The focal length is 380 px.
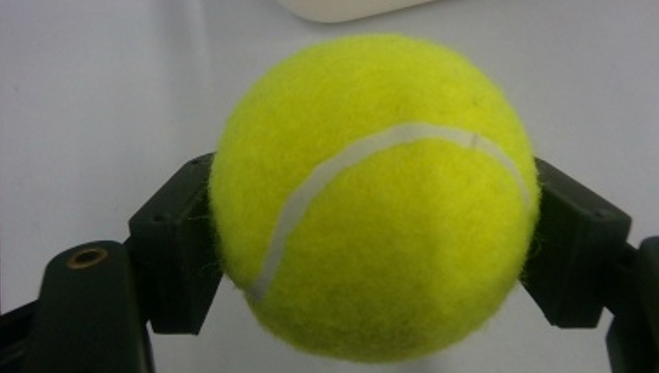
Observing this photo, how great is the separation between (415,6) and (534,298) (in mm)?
147

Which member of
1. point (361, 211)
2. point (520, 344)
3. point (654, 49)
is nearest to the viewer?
point (361, 211)

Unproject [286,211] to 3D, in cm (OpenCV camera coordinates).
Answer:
(-0.7, 0.4, 6.4)

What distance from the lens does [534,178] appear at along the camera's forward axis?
0.07m

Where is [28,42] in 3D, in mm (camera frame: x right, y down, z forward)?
(-149, -71, 187)

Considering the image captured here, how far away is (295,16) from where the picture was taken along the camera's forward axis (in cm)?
18.3

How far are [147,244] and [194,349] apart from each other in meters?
0.10

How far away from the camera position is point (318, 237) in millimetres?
63

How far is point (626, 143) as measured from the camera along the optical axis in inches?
6.34

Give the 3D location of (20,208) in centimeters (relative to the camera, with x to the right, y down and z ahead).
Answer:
(-13.7, 1.0, 16.8)

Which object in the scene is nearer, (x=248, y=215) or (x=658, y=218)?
(x=248, y=215)

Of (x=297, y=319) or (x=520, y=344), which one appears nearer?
(x=297, y=319)

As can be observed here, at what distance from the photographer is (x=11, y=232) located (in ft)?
0.54

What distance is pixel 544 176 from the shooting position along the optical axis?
0.09m

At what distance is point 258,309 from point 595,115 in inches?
6.66

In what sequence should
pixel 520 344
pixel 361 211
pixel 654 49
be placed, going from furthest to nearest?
pixel 654 49
pixel 520 344
pixel 361 211

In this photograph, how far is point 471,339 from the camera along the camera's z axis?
146mm

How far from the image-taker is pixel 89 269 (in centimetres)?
6.8

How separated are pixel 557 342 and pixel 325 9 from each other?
6.51 inches

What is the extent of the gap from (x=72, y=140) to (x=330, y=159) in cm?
16.4

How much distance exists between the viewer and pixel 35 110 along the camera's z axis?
0.18 m

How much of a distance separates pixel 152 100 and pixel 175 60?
0.02 meters

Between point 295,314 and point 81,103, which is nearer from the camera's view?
point 295,314
